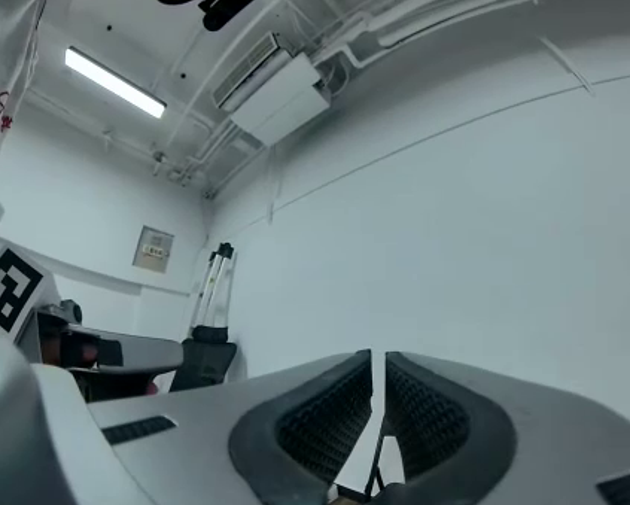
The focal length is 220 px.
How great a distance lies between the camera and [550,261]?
0.590m

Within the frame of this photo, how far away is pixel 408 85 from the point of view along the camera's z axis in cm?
141.2

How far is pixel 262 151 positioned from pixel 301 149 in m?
0.772

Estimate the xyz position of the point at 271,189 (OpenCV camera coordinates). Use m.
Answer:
(-0.471, -0.654, 2.383)

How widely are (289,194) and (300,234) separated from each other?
0.519 meters

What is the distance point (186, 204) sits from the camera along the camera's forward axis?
3.502 meters

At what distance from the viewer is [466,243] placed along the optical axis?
87.9cm

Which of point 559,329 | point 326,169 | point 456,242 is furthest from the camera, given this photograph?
point 326,169

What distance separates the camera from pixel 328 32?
1.415 m

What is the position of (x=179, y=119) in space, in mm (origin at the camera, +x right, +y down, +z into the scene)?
(-1584, -1419, 2217)

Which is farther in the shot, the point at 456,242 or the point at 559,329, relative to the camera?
the point at 456,242

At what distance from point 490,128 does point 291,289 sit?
5.560ft

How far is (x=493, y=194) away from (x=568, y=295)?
0.568 metres

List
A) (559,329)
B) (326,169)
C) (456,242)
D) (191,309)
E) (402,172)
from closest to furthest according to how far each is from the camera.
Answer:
(559,329), (456,242), (402,172), (326,169), (191,309)

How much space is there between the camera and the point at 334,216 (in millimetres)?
1585

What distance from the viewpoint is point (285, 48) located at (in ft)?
4.554

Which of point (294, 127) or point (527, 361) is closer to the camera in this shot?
point (527, 361)

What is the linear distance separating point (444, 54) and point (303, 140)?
160.4 cm

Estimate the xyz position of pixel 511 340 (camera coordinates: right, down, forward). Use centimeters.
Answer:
(74.9, 37.2, 64.7)

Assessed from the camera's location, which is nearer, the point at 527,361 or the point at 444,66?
the point at 527,361

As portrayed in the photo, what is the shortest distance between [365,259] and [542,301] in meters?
0.919

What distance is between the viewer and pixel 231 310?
93.00 inches

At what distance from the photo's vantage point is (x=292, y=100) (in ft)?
5.799
